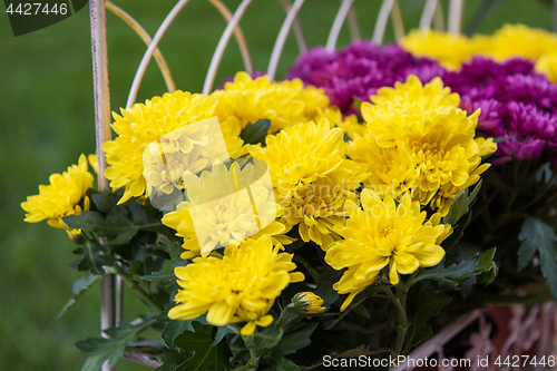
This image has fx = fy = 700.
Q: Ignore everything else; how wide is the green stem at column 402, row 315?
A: 0.4cm
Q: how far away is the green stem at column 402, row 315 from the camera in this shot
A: 37.1cm
